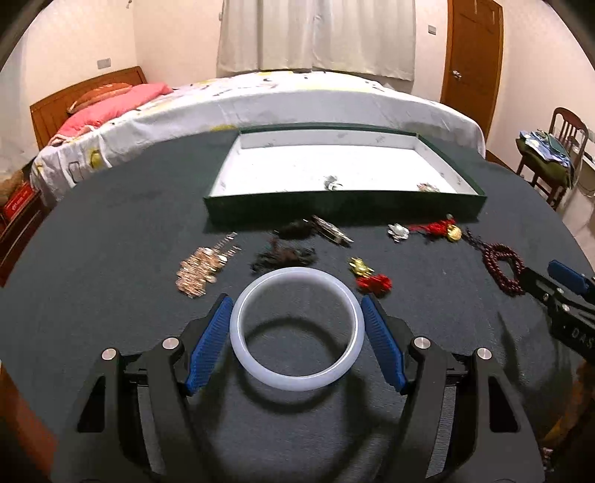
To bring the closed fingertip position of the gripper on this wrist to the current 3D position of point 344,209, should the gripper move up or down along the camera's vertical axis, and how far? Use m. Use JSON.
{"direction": "up", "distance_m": 0.064}

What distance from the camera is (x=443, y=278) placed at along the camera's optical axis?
0.172 m

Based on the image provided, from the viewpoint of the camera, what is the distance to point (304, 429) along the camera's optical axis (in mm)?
98

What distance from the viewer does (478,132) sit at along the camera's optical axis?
521 mm

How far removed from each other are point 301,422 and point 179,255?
0.174 m

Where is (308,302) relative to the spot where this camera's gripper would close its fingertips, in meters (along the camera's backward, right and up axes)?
(-0.032, 0.008, -0.011)

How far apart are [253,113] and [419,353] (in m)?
0.635

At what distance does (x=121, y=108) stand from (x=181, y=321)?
4.470 feet

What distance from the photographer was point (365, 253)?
197 millimetres

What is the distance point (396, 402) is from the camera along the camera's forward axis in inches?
4.15

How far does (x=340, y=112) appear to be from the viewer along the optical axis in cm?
53.8

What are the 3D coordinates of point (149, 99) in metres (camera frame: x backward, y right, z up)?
(-1.026, -0.949, 0.902)

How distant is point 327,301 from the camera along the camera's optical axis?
0.536ft

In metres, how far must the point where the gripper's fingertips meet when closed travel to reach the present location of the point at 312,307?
0.034

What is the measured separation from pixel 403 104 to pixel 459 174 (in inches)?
15.22

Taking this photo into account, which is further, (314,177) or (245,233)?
(314,177)

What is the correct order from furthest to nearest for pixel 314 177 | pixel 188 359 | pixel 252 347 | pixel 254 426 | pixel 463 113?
pixel 463 113
pixel 314 177
pixel 252 347
pixel 254 426
pixel 188 359

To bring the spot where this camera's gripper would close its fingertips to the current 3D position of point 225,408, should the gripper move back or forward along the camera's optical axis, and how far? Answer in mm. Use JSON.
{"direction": "back", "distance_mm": 25}

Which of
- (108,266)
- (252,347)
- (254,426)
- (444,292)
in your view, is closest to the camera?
(254,426)

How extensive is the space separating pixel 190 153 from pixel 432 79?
7.447 ft

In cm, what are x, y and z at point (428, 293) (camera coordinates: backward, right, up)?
(-16.2, 10.8, -4.4)

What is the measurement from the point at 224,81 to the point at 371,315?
1531 mm

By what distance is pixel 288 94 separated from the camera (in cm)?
52.3

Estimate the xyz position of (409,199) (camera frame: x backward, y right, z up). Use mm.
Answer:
(-210, 113, 41)

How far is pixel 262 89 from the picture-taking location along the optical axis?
1.953 ft

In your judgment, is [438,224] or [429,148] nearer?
[438,224]

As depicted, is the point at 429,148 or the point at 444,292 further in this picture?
the point at 429,148
